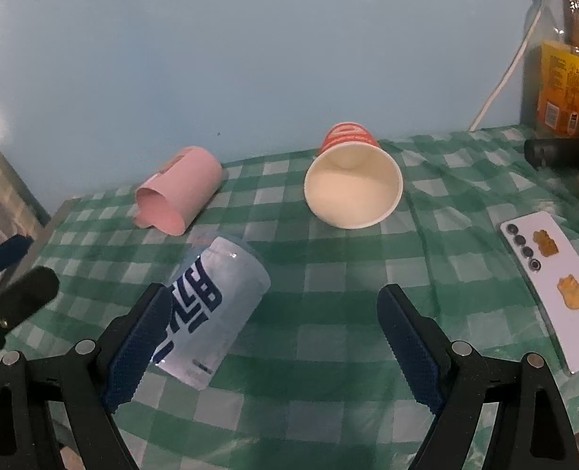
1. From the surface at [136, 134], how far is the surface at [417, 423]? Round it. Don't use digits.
twenty inches
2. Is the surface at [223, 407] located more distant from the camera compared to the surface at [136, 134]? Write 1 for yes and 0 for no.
0
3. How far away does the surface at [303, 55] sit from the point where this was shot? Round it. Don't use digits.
twelve inches
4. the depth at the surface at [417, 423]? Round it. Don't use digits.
six inches
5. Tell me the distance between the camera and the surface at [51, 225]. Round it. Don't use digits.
seventeen inches
